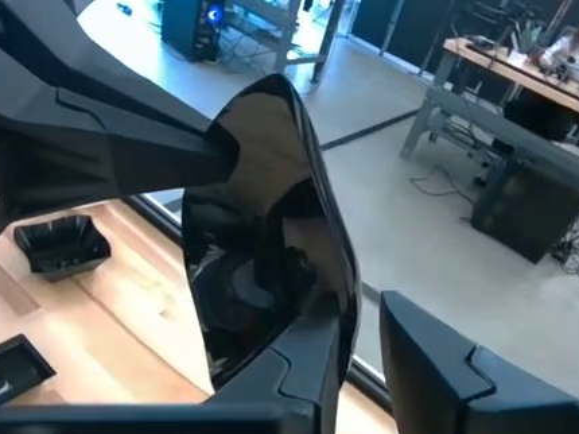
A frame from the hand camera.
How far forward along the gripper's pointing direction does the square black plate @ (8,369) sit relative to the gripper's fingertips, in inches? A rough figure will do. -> 10 inches
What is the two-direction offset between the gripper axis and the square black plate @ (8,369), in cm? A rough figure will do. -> left 31 centimeters; down 20 centimeters
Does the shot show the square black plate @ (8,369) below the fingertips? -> yes
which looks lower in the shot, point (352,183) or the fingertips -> the fingertips
